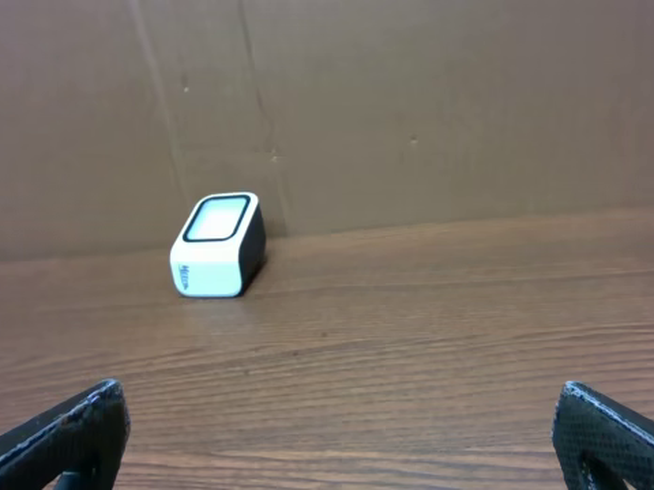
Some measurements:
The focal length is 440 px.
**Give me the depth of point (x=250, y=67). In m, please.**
0.571 meters

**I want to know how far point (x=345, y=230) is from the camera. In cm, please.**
64.6 centimeters

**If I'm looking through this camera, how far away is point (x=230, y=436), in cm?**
33.1 centimeters

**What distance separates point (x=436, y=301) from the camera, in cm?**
44.4 centimeters

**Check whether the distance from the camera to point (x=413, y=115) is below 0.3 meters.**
No

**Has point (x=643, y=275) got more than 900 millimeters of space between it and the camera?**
No

